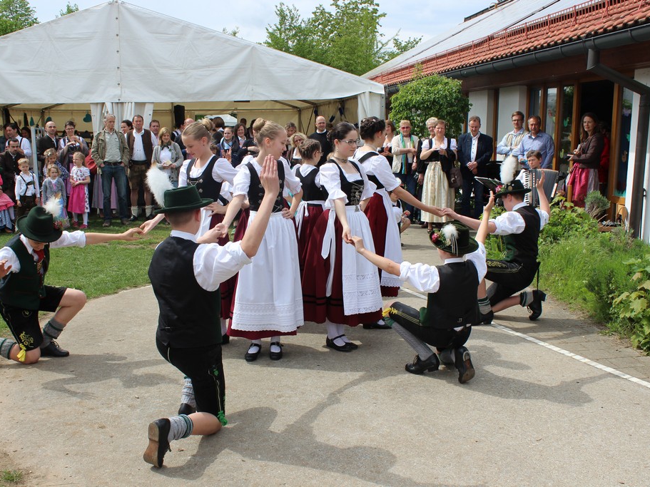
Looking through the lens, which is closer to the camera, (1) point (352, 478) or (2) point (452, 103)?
(1) point (352, 478)

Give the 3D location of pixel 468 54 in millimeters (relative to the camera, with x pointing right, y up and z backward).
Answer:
(3087, 4073, -14140)

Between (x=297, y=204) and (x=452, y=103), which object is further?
(x=452, y=103)

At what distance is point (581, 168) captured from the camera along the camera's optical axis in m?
10.1

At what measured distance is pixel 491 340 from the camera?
6015 mm

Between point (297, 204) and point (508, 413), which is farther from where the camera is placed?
point (297, 204)

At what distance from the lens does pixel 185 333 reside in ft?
12.5

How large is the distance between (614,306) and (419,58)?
1428cm

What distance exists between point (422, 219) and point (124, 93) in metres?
6.59

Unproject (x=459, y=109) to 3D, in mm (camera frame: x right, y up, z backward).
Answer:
(2574, 2575, -12599)

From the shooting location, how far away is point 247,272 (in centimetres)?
527

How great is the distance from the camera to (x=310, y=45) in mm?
37396

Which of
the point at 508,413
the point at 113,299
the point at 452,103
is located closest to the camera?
the point at 508,413

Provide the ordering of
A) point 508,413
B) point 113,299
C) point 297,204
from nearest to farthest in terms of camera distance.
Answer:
point 508,413, point 297,204, point 113,299

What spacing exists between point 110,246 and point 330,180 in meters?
6.37

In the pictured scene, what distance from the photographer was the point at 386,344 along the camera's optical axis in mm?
5891

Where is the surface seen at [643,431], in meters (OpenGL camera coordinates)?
(2.01, -1.19, -4.15)

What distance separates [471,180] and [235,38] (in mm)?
5519

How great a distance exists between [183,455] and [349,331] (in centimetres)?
277

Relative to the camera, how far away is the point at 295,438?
4064 mm

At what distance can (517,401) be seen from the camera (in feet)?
15.1

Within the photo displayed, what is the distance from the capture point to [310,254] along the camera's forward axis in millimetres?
5764

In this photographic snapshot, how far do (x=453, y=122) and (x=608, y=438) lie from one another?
368 inches
